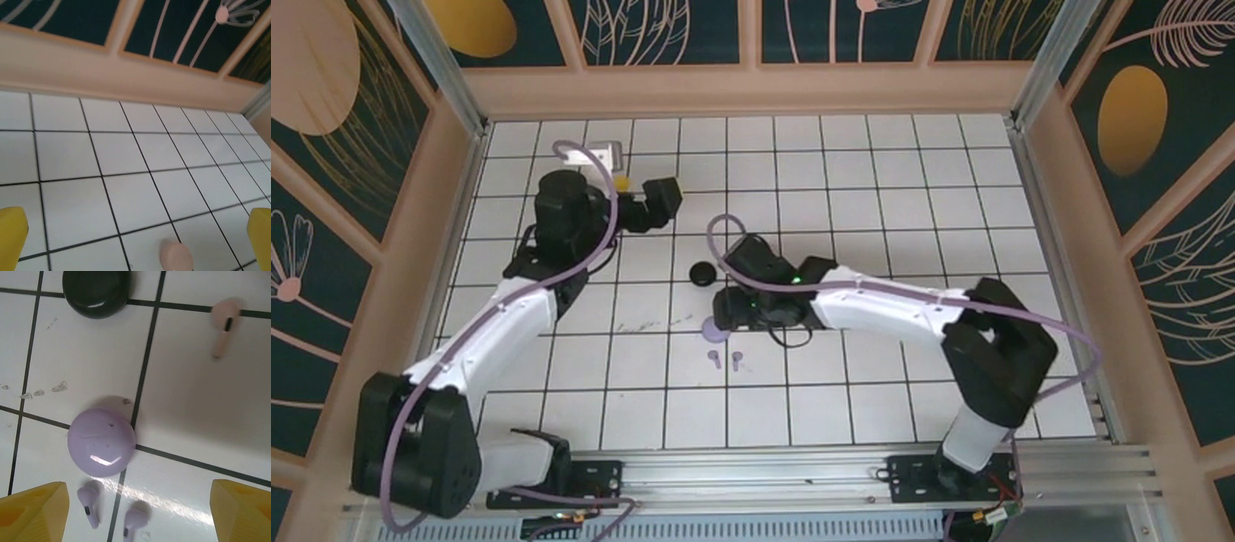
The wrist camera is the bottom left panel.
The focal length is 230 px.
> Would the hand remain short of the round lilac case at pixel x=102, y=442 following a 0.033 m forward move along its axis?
yes
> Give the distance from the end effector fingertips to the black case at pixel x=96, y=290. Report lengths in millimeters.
128 mm
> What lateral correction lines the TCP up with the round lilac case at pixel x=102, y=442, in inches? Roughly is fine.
left 1 in
